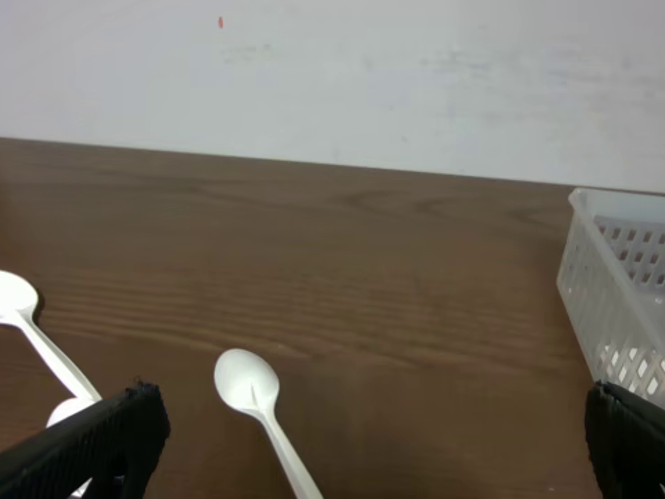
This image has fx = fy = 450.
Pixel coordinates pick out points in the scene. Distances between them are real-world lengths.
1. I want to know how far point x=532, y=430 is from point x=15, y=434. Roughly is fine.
The distance separating point x=532, y=430 and point x=15, y=434 is roughly 30 centimeters.
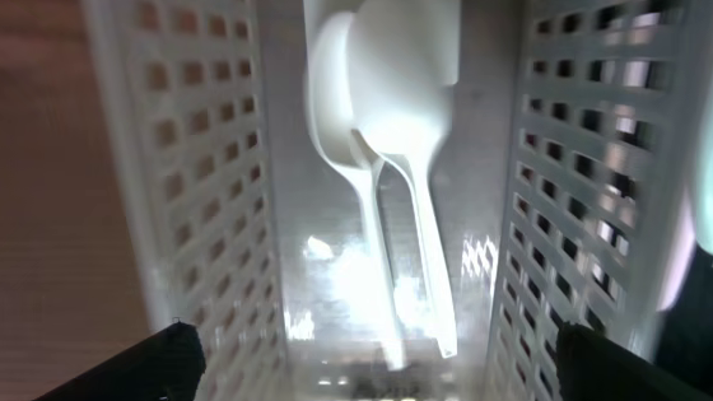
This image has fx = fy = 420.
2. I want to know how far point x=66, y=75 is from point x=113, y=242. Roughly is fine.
The distance separating point x=66, y=75 and point x=113, y=242 is roughly 8 centimeters.
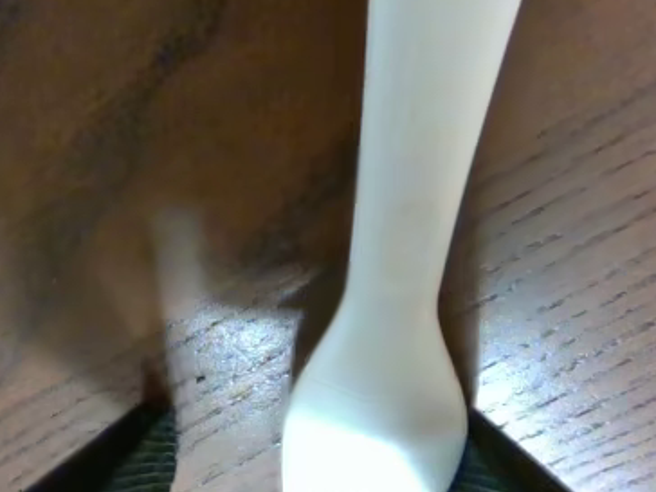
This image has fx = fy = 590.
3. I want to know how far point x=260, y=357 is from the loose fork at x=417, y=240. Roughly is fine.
The distance separating point x=260, y=357 and the loose fork at x=417, y=240 is roughly 3 centimeters.
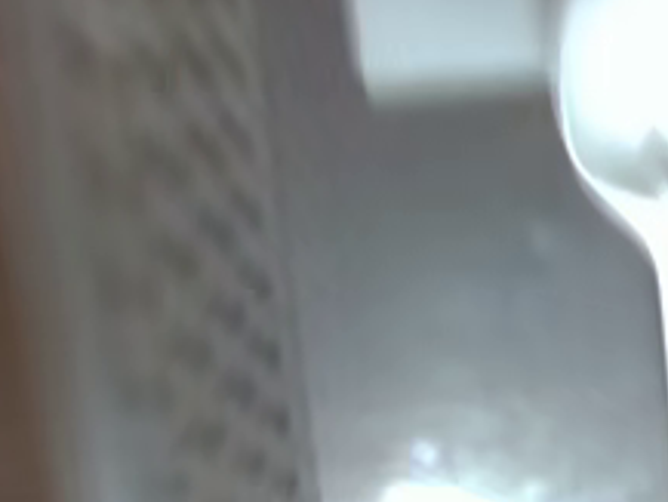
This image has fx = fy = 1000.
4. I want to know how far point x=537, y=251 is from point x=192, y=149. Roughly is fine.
The distance separating point x=537, y=251 and point x=192, y=149 is roughly 7 centimeters.
